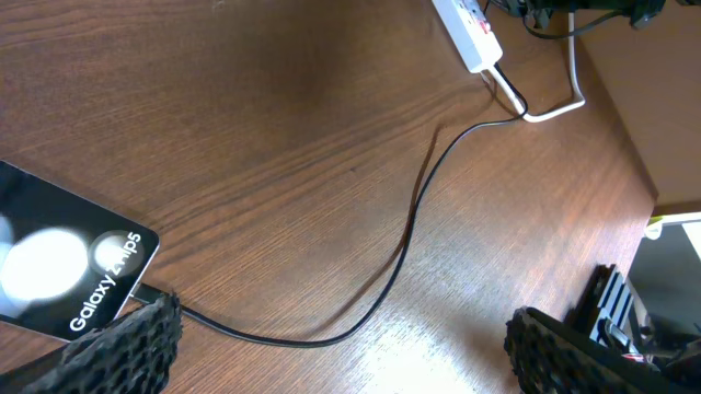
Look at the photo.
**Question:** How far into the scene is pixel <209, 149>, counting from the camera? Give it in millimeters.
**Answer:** 260 millimeters.

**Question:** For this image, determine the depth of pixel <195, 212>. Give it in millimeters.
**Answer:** The depth is 245 millimeters.

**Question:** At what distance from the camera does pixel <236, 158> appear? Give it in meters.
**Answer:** It's roughly 0.269 meters from the lens.

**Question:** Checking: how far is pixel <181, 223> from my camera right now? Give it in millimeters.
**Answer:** It's 238 millimeters away.

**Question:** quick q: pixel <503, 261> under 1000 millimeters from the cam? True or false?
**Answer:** true

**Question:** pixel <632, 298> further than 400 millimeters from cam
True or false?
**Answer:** true

